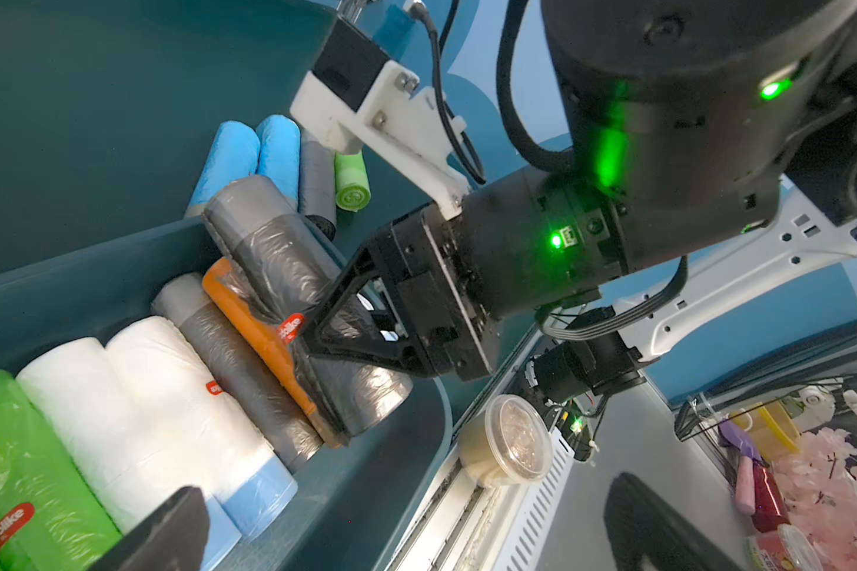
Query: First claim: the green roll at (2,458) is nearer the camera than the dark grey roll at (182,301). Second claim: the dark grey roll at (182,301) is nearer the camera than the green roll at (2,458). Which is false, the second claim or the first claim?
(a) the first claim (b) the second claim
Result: (b)
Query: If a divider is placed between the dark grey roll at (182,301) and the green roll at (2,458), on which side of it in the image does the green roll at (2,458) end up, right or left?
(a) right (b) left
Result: (b)
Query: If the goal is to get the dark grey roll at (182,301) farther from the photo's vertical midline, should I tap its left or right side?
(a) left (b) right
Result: (b)
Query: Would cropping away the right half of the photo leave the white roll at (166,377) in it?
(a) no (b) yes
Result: (b)
